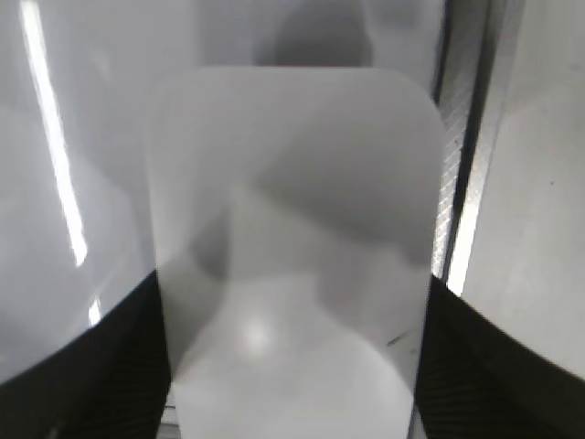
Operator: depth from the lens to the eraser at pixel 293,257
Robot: 9.5 centimeters
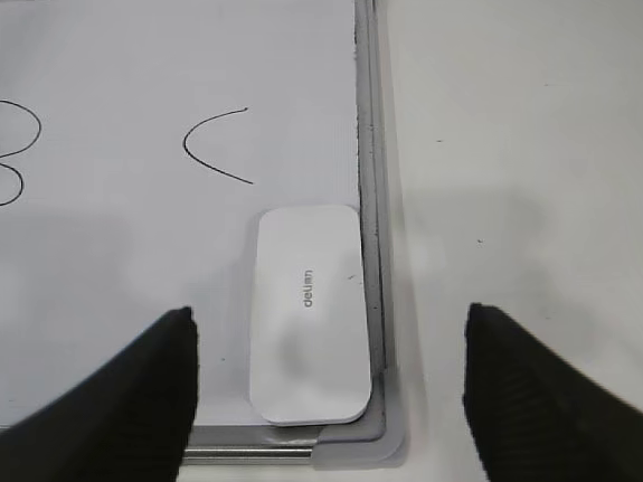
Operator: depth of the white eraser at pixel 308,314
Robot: 28.0 centimeters
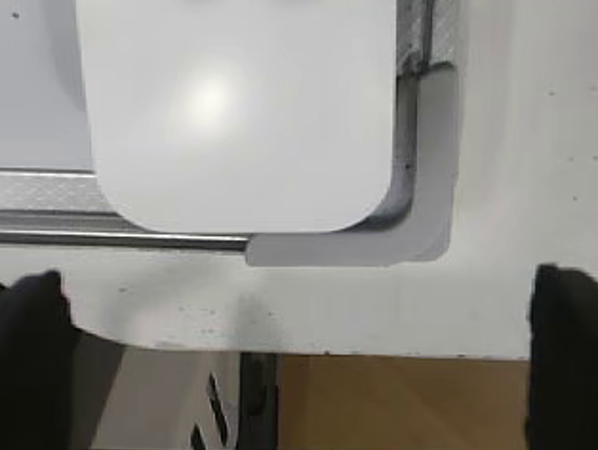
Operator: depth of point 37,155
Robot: 22.0 centimeters
